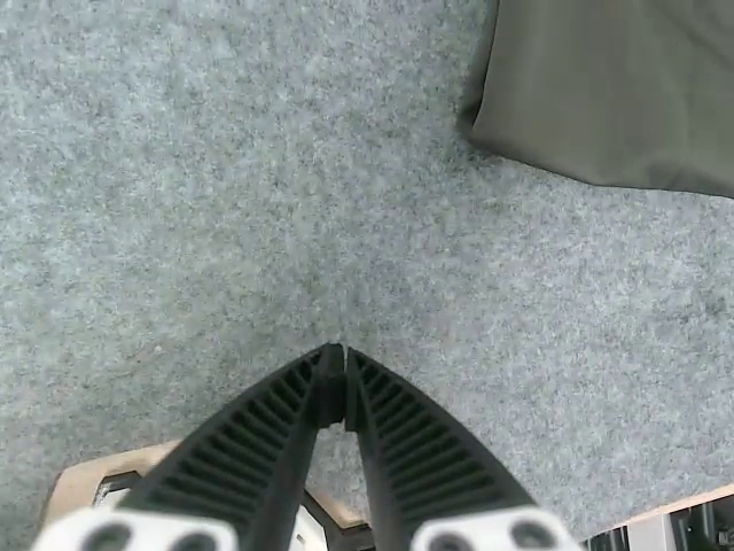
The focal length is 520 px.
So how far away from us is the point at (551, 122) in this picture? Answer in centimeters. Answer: Its depth is about 22.7 centimeters.
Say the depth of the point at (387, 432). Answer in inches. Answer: About 4.1 inches.
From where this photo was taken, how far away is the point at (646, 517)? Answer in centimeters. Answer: The point at (646, 517) sits about 26.8 centimeters away.
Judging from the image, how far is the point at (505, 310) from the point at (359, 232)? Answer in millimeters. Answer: Looks like 79 millimeters.
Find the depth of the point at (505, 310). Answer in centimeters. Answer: Around 24.6 centimeters.
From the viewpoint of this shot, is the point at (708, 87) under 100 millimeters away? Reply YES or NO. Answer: NO
